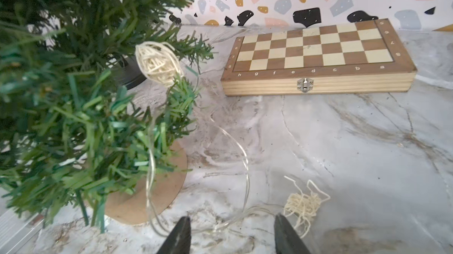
(1) Fingertips to the frayed ball seen at (303, 205): how far in mm? Digits only.
Solution: 116
